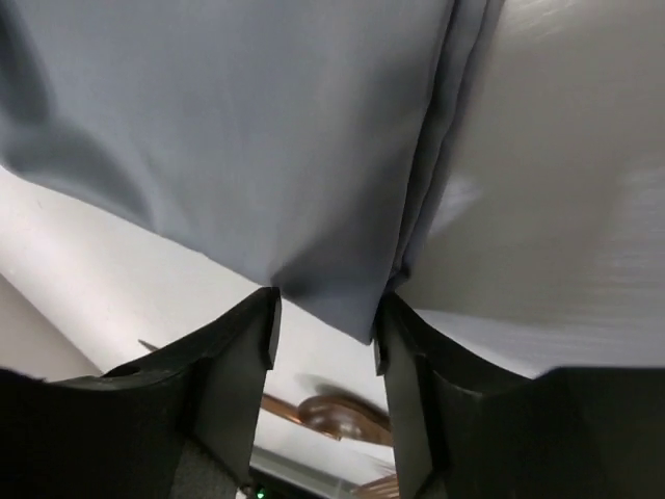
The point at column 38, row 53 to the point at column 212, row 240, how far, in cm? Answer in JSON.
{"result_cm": 9.8}
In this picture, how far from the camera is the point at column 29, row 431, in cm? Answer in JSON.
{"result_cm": 4.0}
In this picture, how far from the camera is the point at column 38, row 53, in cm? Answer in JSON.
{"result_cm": 15.7}
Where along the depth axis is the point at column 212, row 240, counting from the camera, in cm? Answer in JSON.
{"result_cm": 17.1}
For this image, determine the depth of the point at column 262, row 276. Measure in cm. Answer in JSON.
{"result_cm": 16.2}
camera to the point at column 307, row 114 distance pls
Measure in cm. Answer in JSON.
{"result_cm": 10.6}
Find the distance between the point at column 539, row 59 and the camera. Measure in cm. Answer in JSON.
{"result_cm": 7.8}
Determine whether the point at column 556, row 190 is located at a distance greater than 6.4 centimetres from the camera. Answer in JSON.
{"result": true}
